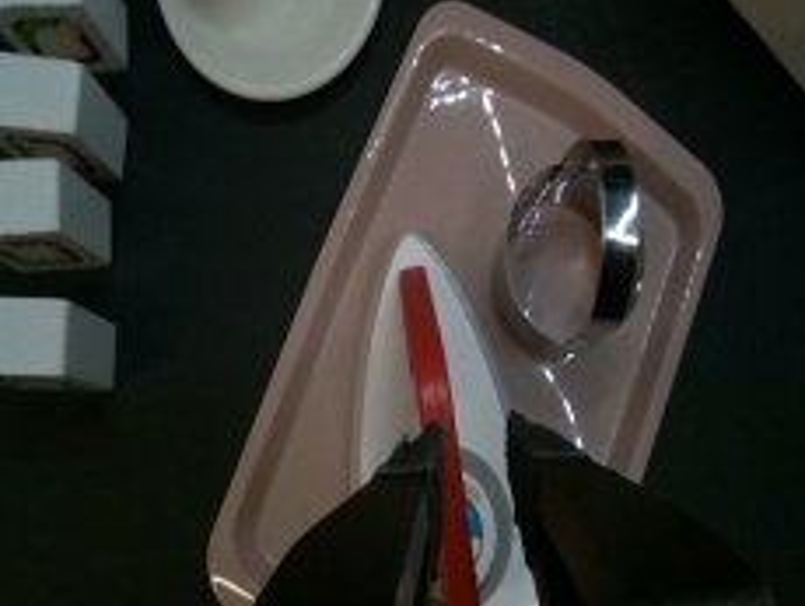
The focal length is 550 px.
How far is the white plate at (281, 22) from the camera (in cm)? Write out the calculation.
Actual span ≈ 9.1 cm
Opposite edges: (166, 17), (376, 17)
Span in pixels = 376 - 166 = 210 px
Distance from the camera = focal length * actual span / span in pixels = 550 * 9.1 / 210 = 23.8 cm
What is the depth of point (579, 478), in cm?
10.6
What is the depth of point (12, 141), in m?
0.210
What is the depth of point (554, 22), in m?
0.261
